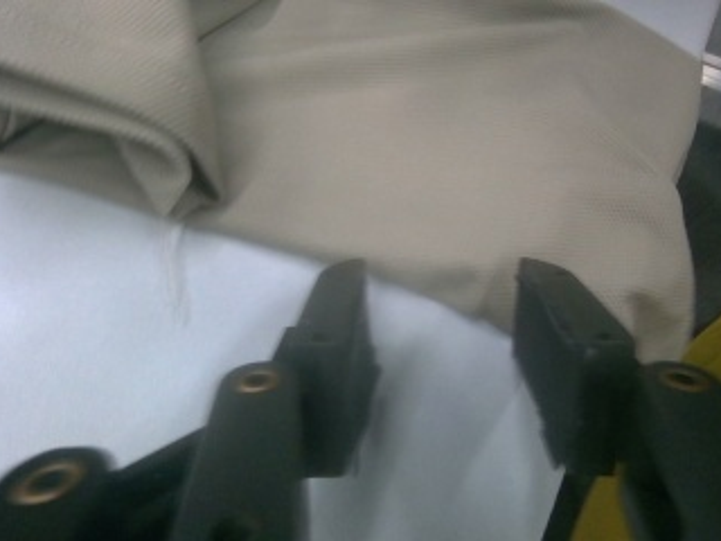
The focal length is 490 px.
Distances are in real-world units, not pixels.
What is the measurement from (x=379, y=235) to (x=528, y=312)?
0.034 m

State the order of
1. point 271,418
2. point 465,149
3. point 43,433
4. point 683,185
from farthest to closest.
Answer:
point 683,185 > point 465,149 > point 43,433 > point 271,418

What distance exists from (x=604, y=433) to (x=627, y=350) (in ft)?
0.041

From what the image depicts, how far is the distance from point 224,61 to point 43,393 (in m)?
0.088

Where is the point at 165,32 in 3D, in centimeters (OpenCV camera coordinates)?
(-4.0, -5.0, 10.5)

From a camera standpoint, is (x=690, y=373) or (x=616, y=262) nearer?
(x=690, y=373)

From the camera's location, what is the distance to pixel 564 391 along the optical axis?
71 millimetres

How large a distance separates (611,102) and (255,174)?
0.095 meters

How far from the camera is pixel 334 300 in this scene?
85mm

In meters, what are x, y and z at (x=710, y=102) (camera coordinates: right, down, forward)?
(0.760, -0.364, 1.001)

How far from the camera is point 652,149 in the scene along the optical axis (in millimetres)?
120

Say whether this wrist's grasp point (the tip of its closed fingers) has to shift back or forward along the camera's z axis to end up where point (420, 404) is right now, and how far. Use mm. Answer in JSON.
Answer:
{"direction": "back", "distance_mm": 22}

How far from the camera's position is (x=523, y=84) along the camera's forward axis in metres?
0.128

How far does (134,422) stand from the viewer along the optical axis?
9.1 centimetres

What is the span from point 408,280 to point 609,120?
72 mm

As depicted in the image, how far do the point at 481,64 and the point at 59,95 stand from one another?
0.322 feet

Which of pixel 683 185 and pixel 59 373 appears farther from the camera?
pixel 683 185

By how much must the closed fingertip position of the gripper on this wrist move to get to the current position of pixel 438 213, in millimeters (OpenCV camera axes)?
(-1, -20, -7)

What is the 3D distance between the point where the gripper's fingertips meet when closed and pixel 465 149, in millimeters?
38

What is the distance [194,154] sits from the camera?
0.101m

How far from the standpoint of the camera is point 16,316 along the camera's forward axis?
0.096 m

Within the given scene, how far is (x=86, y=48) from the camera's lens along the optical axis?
0.321 feet

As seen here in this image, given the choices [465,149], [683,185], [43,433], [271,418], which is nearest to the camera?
[271,418]

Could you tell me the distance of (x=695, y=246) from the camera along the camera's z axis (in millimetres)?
210

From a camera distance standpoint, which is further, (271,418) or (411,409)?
(411,409)

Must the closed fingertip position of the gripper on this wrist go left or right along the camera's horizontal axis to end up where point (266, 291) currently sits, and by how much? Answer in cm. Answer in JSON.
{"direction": "left", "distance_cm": 3.6}

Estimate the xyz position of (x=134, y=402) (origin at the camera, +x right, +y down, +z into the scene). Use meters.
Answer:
(-0.041, 0.024, 0.092)
